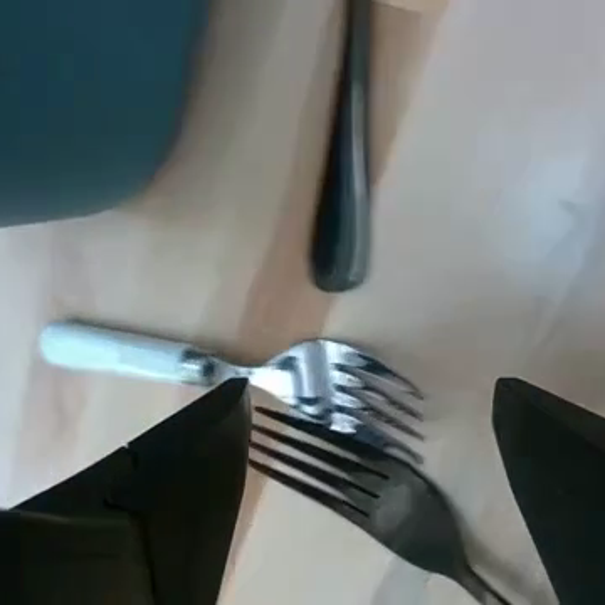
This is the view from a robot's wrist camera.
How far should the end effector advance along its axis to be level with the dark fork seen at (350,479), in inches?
1.0
